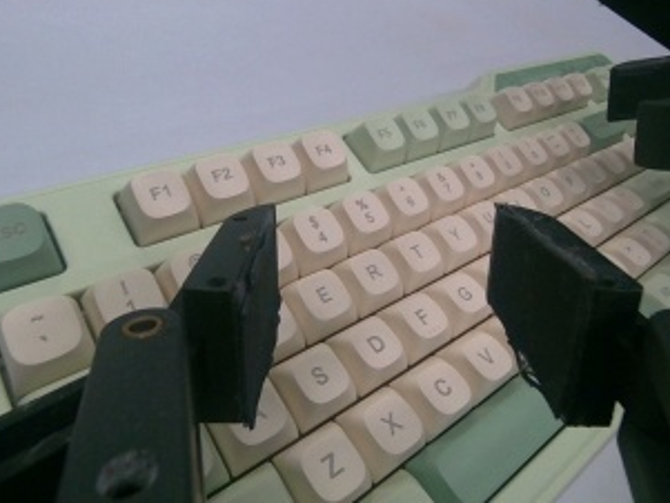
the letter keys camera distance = 5 inches
